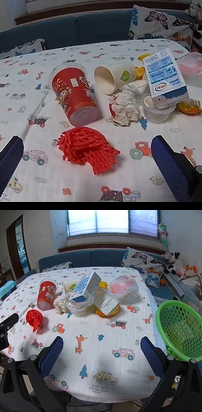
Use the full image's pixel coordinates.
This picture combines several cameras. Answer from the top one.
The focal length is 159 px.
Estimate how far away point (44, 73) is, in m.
0.511
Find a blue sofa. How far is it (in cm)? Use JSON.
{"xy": [76, 31], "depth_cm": 134.1}
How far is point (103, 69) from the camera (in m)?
0.356
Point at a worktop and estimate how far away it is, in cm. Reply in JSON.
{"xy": [61, 188], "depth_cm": 20.0}
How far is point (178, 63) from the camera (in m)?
0.364
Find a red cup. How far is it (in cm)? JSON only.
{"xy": [77, 95], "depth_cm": 28.0}
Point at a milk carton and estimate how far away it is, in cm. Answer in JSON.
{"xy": [165, 78], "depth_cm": 25.2}
